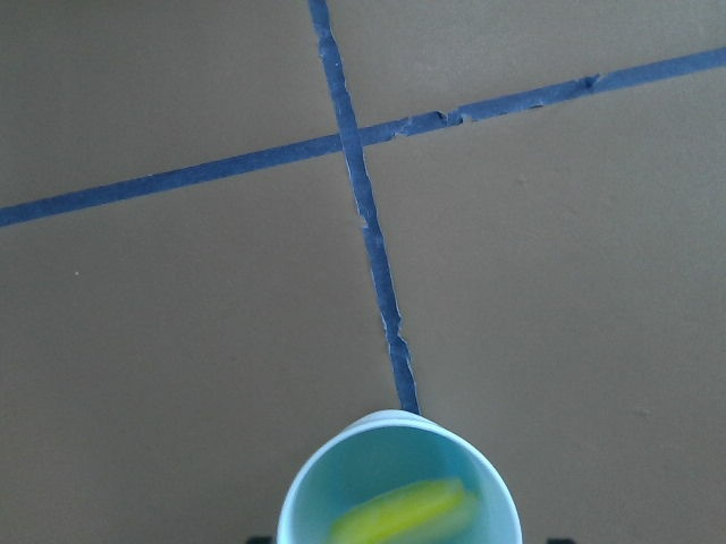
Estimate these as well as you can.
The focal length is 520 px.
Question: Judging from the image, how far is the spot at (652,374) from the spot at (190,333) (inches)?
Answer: 8.9 in or so.

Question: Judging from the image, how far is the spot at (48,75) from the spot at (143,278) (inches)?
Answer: 4.9 in or so.

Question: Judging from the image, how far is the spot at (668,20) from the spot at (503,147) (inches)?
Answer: 4.5 in or so.

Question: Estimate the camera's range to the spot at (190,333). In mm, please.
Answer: Around 260 mm.

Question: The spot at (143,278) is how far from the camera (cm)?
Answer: Close to 26.4 cm.

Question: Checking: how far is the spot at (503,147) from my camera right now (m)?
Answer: Looks like 0.268 m.

